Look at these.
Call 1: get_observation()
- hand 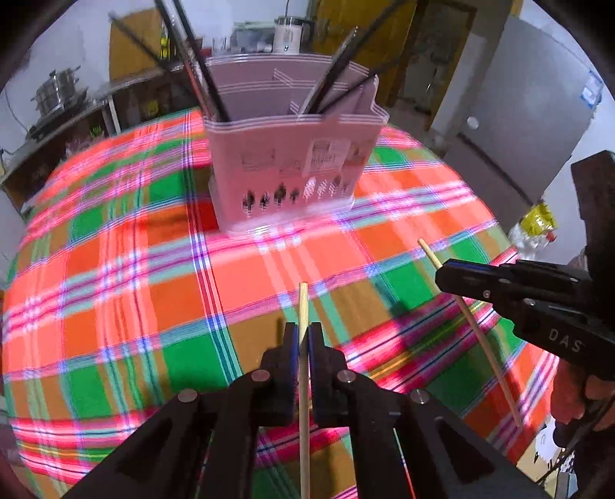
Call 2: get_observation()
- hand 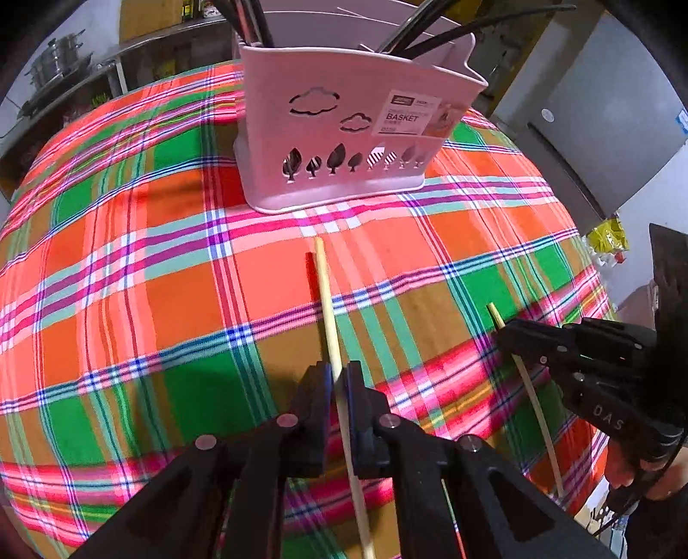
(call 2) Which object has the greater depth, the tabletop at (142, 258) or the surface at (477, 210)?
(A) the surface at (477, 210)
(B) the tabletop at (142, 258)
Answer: A
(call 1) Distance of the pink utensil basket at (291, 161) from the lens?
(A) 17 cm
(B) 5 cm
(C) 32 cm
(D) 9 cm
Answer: A
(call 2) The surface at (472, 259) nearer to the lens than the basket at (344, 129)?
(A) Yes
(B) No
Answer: B
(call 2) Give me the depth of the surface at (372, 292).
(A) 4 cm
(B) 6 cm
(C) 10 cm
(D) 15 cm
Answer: D
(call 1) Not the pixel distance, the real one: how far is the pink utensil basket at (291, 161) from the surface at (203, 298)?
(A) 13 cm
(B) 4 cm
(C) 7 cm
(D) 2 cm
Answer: A
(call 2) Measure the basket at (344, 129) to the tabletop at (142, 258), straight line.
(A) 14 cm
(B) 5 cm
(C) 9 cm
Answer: A
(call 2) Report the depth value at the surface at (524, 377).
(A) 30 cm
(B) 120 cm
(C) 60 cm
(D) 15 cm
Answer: D
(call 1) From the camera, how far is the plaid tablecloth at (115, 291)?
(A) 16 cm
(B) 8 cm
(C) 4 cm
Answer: A
